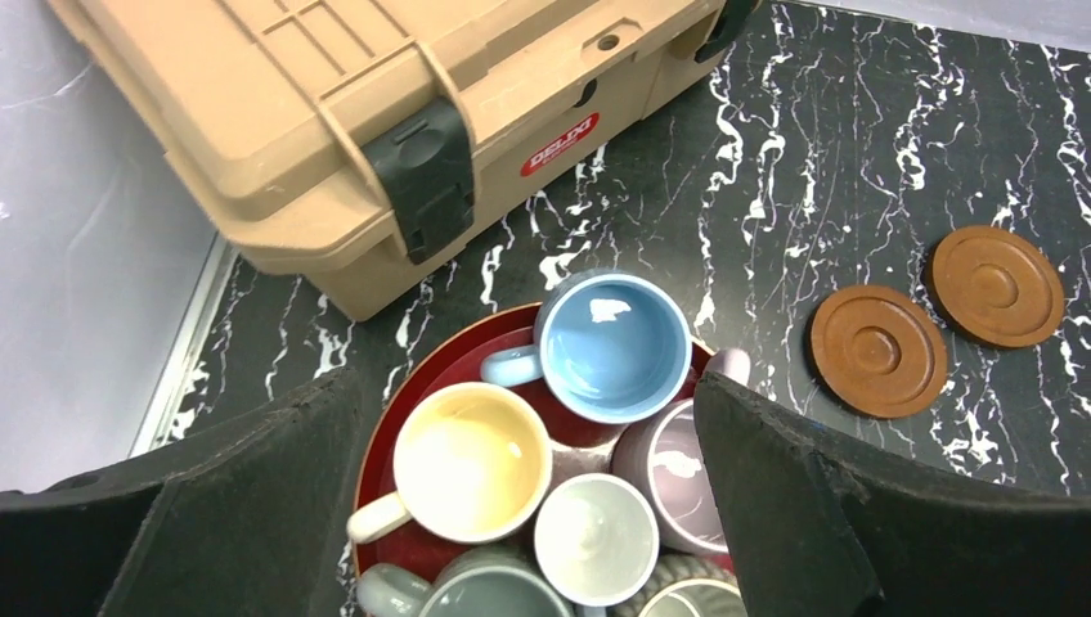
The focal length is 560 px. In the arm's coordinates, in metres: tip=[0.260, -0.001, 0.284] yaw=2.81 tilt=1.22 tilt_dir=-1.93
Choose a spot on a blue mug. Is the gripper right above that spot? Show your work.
Blue mug: pixel (607, 354)
Where the gripper would land: (512, 453)
Offset right in the image ≈ 0.069 m
Offset up in the image ≈ 0.074 m
Image right, in the arm's axes = (cos(yaw), sin(yaw)) = (cos(2.81), sin(2.81)) = (-0.946, 0.326)
Image up, in the arm's axes = (-sin(yaw), cos(yaw)) = (-0.326, -0.946)
Move = offset right × image right + offset up × image up = 0.069 × (-0.946, 0.326) + 0.074 × (-0.326, -0.946) = (-0.089, -0.048) m
Goal = tip + move = (0.260, -0.001) + (-0.089, -0.048) = (0.171, -0.049) m
Length of the move = √((-0.089)² + (-0.048)²) = 0.101 m
Lined up (within 0.02 m)? 0.101 ≥ 0.02, so no
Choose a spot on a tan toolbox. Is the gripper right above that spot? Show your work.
Tan toolbox: pixel (362, 121)
Where the gripper would land: (512, 453)
Offset right in the image ≈ -0.072 m
Offset up in the image ≈ 0.132 m
Image right, in the arm's axes = (cos(yaw), sin(yaw)) = (cos(2.81), sin(2.81)) = (-0.946, 0.326)
Image up, in the arm's axes = (-sin(yaw), cos(yaw)) = (-0.326, -0.946)
Move = offset right × image right + offset up × image up = -0.072 × (-0.946, 0.326) + 0.132 × (-0.326, -0.946) = (0.025, -0.148) m
Goal = tip + move = (0.260, -0.001) + (0.025, -0.148) = (0.285, -0.149) m
Length of the move = √(0.025² + (-0.148)²) = 0.150 m
Lined up (within 0.02 m)? 0.150 ≥ 0.02, so no
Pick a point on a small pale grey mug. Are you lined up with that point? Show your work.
Small pale grey mug: pixel (490, 584)
Where the gripper would land: (512, 453)
Offset right in the image ≈ -0.012 m
Offset up in the image ≈ -0.071 m
Image right, in the arm's axes = (cos(yaw), sin(yaw)) = (cos(2.81), sin(2.81)) = (-0.946, 0.326)
Image up, in the arm's axes = (-sin(yaw), cos(yaw)) = (-0.326, -0.946)
Move = offset right × image right + offset up × image up = -0.012 × (-0.946, 0.326) + (-0.071) × (-0.326, -0.946) = (0.034, 0.063) m
Goal = tip + move = (0.260, -0.001) + (0.034, 0.063) = (0.294, 0.062) m
Length of the move = √(0.034² + 0.063²) = 0.072 m
Lined up (within 0.02 m)? 0.072 ≥ 0.02, so no
